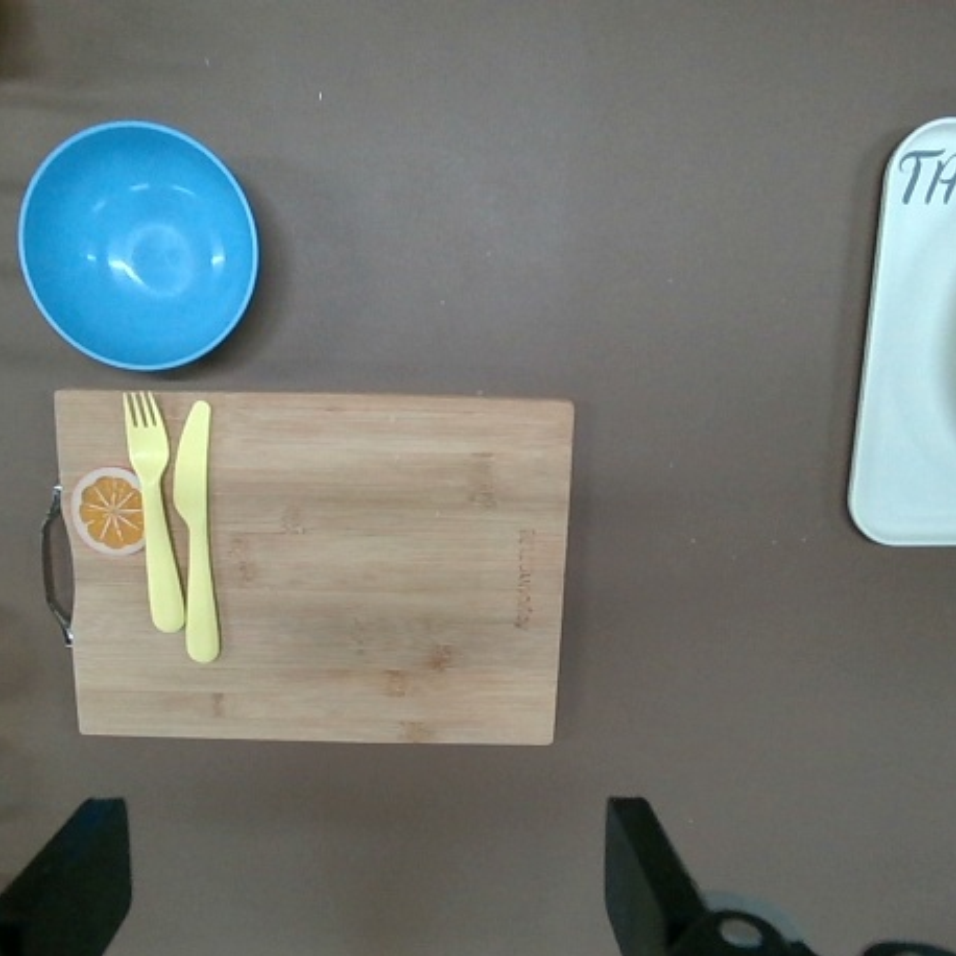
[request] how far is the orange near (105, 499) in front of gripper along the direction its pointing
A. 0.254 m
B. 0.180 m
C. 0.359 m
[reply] C
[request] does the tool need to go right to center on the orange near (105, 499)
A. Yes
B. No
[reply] B
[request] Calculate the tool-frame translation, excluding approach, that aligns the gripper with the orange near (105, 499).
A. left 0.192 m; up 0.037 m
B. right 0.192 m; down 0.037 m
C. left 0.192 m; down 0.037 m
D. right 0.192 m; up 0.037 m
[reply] A
